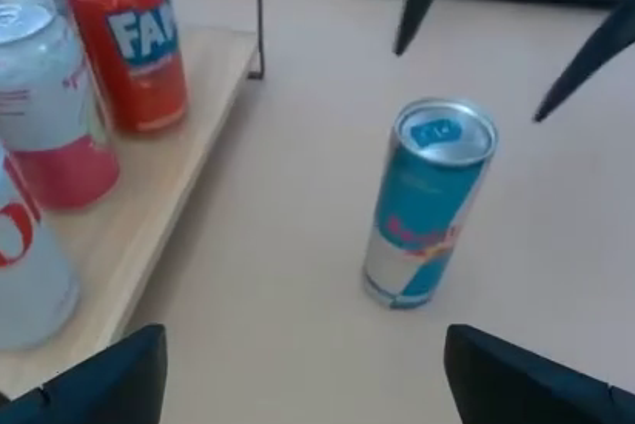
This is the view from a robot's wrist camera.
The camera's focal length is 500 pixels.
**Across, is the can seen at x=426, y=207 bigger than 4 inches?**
No

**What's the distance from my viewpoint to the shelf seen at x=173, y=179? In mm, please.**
363 millimetres

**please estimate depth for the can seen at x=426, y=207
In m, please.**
0.265 metres

